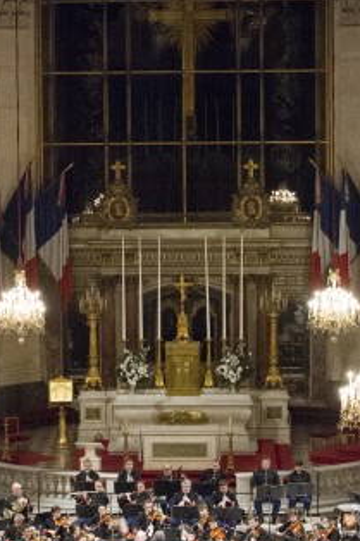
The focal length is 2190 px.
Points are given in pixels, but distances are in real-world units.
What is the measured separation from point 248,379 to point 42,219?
207 inches

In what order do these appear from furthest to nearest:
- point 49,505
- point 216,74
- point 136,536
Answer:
point 216,74 > point 49,505 > point 136,536

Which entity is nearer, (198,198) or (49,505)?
(49,505)

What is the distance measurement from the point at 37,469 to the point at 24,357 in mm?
6391

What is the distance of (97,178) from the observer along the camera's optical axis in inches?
1708

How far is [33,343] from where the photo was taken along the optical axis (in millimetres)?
43037

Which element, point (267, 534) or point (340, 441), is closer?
point (267, 534)

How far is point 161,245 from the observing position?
41.8 m

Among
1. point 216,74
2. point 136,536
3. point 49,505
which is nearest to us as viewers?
point 136,536

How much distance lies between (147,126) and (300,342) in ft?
17.2

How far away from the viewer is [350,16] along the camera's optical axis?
138ft

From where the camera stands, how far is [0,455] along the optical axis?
38.6 m

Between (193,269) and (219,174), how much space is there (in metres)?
2.33

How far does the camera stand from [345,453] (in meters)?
38.5

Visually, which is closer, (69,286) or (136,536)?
(136,536)

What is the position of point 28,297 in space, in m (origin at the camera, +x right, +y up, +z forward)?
(-2.54, -0.45, 36.69)

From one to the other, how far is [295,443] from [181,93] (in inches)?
295

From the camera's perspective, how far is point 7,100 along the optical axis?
42.5 meters

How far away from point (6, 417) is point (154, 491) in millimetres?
6279

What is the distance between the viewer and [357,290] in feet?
138

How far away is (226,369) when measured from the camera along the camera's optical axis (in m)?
38.9

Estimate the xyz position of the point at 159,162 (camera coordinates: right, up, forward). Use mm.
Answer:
(-409, 2133, 43462)

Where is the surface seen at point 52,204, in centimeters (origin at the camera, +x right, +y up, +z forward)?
(-242, 126, 4157)
